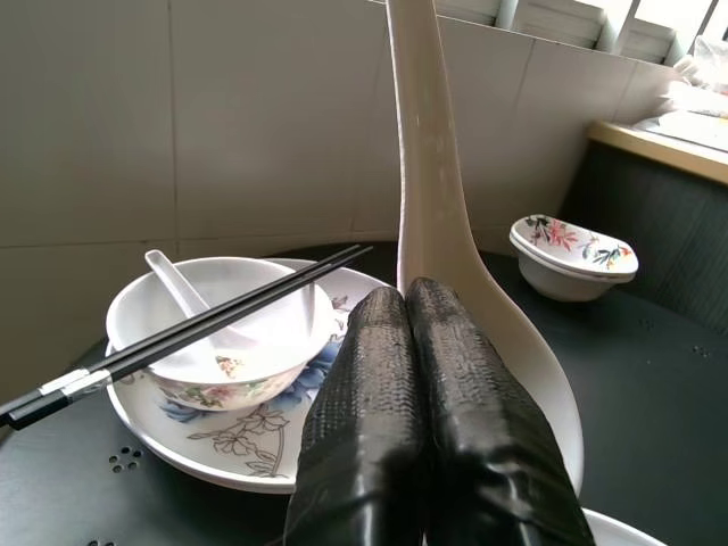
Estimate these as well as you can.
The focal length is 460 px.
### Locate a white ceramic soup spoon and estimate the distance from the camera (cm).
[423, 171], 12 centimeters

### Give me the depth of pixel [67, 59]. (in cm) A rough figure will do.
Its depth is about 34 centimeters.

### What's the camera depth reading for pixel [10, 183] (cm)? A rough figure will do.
Its depth is about 36 centimeters.

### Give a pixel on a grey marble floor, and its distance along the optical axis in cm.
I can't see the grey marble floor here.

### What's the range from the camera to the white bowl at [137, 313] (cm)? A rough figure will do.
The depth is 28 centimeters.

